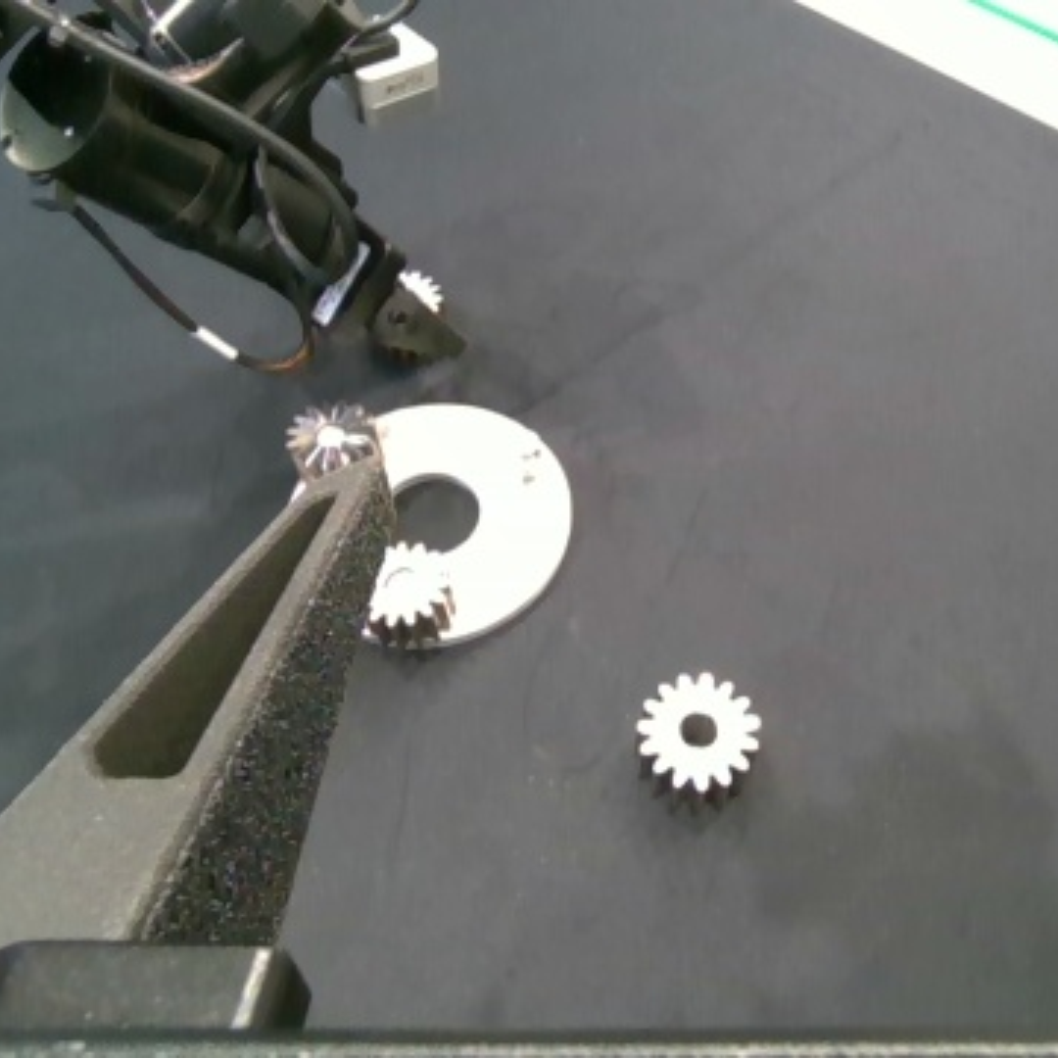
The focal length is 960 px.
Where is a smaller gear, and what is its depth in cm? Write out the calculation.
Position in the image: (333, 436)
Edges: (293, 452), (369, 421)
Size in pixels = √((369 - 293)² + (452 - 421)²) = 82 px
Real size ≈ 4.0 cm
Depth = focal length × real size / size in pixels = 960 × 4.0 / 82 = 46.8 cm
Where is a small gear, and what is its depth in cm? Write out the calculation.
Position in the image: (697, 730)
Edges: (660, 696), (737, 773)
Size in pixels = √((737 - 660)² + (773 - 696)²) = 109 px
Real size ≈ 4.5 cm
Depth = focal length × real size / size in pixels = 960 × 4.5 / 109 = 39.6 cm
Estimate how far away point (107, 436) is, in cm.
50.0
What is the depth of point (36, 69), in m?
0.353
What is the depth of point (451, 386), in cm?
52.5
